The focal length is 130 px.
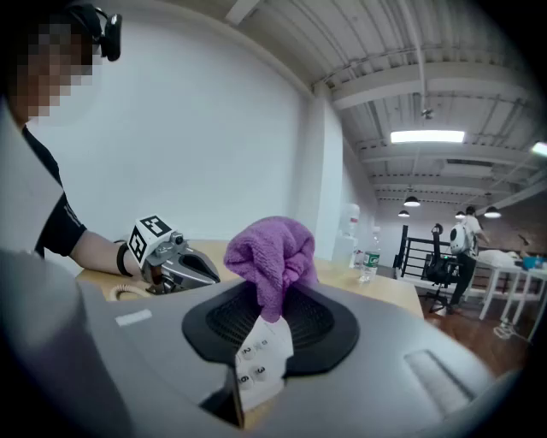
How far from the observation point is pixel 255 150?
1009mm

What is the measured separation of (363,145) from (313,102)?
2.106 m

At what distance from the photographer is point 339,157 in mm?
1486

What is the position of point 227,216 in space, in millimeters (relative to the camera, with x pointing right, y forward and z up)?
(-344, 917, 3)

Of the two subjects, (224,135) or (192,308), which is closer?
(192,308)

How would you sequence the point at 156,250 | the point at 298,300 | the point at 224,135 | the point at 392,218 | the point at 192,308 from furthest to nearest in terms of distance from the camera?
the point at 392,218 → the point at 224,135 → the point at 156,250 → the point at 298,300 → the point at 192,308

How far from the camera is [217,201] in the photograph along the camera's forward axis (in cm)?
86.2

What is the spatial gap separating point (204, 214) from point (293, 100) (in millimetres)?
1605

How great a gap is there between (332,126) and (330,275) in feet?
5.640

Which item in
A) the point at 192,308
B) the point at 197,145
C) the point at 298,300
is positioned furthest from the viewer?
the point at 197,145

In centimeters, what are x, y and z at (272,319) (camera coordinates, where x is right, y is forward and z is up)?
(-0.2, 9.2, -8.7)

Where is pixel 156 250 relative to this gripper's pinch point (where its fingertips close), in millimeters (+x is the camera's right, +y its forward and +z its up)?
(-208, 76, -9)

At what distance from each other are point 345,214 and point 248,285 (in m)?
1.931

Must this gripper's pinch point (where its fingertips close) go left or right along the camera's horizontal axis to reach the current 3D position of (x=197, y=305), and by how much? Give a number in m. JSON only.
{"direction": "left", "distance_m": 0.032}

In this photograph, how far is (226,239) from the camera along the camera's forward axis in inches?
36.05

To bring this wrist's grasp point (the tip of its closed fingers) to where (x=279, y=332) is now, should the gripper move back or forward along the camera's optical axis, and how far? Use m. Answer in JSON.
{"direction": "forward", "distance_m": 0.027}

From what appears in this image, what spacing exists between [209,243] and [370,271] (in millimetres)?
867

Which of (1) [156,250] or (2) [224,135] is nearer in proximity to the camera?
(1) [156,250]

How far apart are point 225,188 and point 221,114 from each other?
58.3cm

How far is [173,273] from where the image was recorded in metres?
0.177

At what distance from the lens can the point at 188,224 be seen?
2.449 ft

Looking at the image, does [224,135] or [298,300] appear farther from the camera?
[224,135]

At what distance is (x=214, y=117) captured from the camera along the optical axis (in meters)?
0.755

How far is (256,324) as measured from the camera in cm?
14.7

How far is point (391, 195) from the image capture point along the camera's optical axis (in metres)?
4.074

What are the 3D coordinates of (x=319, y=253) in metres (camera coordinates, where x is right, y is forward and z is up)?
(0.454, 1.246, -0.379)

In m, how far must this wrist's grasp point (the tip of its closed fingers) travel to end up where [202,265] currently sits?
0.183
